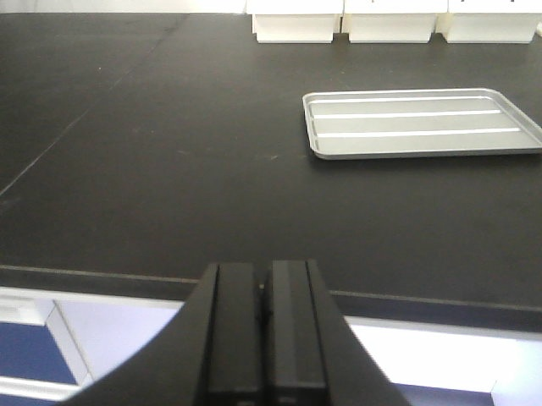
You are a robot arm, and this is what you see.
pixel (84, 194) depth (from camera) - 14.8 inches
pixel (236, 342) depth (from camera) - 3.4 inches
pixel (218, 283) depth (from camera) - 4.1 inches
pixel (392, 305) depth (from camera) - 11.0 inches
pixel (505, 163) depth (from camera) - 15.6 inches
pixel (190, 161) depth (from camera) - 16.4 inches
